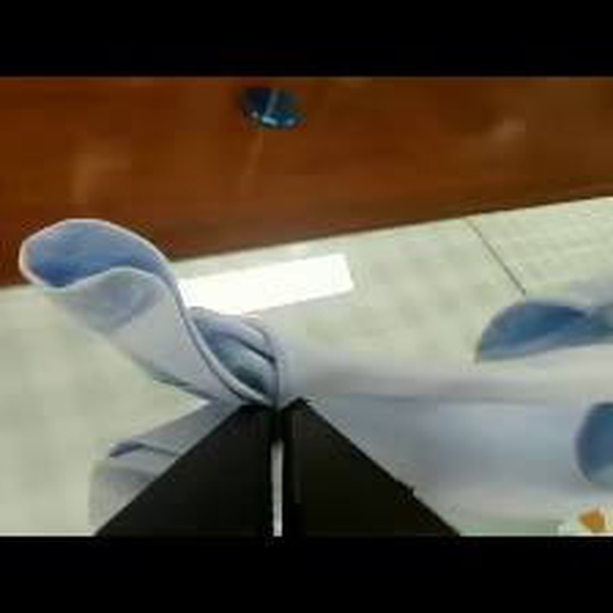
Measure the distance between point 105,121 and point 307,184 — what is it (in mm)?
321

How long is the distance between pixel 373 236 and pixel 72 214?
0.45 m

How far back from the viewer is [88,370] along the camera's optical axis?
28.85 inches

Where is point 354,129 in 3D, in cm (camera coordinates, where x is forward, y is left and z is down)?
(118.1, -12.4, -33.6)

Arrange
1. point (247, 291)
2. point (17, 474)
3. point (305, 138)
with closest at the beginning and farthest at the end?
point (17, 474)
point (247, 291)
point (305, 138)

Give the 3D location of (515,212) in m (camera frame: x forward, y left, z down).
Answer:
(1.195, -0.419, -0.191)

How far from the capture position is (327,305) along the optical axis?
910 millimetres

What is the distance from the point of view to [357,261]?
979mm

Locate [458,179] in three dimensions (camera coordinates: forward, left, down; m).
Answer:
(1.189, -0.313, -0.250)

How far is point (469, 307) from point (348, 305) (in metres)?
0.21

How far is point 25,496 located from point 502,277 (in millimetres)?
784

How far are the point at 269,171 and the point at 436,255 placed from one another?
29.7cm

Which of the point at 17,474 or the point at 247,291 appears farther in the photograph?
the point at 247,291

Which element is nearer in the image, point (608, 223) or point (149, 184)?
point (149, 184)

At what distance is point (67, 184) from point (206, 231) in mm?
194

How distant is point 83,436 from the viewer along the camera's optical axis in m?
0.69

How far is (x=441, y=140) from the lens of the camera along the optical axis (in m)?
1.25

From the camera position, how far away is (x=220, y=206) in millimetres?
946

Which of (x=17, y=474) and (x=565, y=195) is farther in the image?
(x=565, y=195)

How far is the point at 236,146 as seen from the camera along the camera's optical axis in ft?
3.42

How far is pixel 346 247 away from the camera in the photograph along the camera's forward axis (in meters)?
0.99

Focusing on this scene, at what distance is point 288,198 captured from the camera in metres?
1.01

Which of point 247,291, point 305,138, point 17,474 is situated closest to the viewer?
point 17,474
